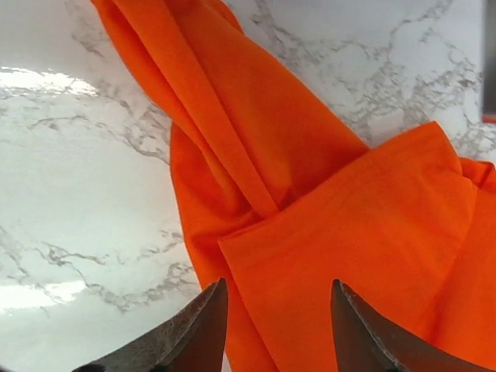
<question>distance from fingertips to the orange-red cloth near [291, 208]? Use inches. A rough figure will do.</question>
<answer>2 in</answer>
